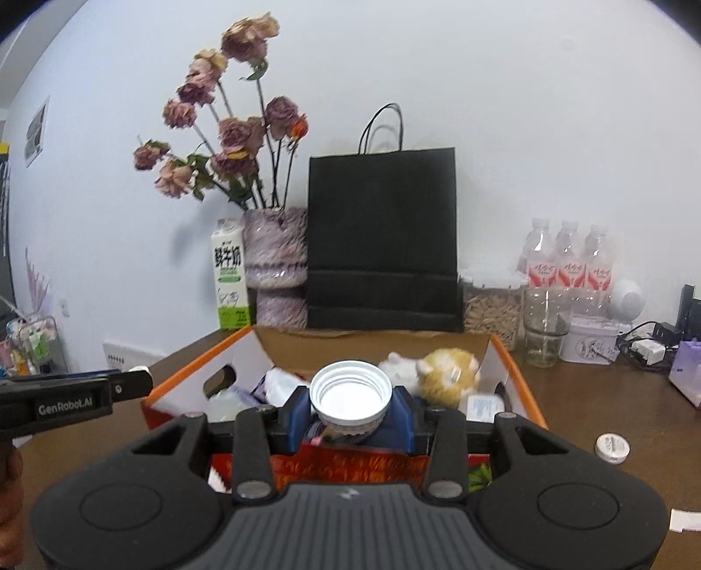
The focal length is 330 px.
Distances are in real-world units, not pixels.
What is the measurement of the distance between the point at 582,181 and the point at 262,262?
25.19 inches

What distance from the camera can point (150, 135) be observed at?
0.73 metres

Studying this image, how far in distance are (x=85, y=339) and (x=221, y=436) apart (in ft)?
5.10

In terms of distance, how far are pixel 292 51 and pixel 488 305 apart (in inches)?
27.29

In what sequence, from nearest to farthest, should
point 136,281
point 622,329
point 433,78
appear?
point 622,329 < point 433,78 < point 136,281

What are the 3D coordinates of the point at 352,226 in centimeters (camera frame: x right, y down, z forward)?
(0.2, -15.0, 53.1)

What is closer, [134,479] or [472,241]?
[134,479]

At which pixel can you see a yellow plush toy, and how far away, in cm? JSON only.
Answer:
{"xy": [447, 373], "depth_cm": 28.1}

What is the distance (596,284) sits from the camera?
47.3 cm

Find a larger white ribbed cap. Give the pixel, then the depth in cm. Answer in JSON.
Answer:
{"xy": [351, 395], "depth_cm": 14.9}

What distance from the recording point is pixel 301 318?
63.6 centimetres

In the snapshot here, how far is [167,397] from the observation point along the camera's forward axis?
27.0 centimetres

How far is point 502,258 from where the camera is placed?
573 mm

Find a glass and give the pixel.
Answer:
[543, 333]

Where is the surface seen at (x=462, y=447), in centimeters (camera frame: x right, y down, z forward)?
(2.7, 3.2, 7.3)

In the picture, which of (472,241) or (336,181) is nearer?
(336,181)

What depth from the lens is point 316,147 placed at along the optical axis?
0.61 metres

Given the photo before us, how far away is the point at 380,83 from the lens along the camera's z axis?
0.54 metres

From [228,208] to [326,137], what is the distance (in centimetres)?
29.1

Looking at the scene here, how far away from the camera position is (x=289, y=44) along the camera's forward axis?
55.1cm
